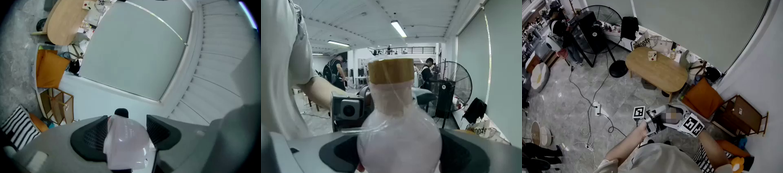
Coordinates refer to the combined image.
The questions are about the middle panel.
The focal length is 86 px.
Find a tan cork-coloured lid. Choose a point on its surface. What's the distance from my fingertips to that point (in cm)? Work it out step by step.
Where the fingertips would meet: pixel (397, 129), depth ≈ 10.7 cm
Tan cork-coloured lid: pixel (391, 70), depth ≈ 6.7 cm
Ahead = object depth − fingertip depth = 6.7 − 10.7 = -4.0 cm
Right of the fingertips ≈ -0.2 cm
Down from the fingertips ≈ -6.7 cm
Distance = √(ahead² + right² + down²) = √((-4.0)² + (-0.2)² + (-6.7)²) = 7.8 cm
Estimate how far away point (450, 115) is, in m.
2.419
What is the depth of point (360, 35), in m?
3.594
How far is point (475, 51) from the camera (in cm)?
154.4
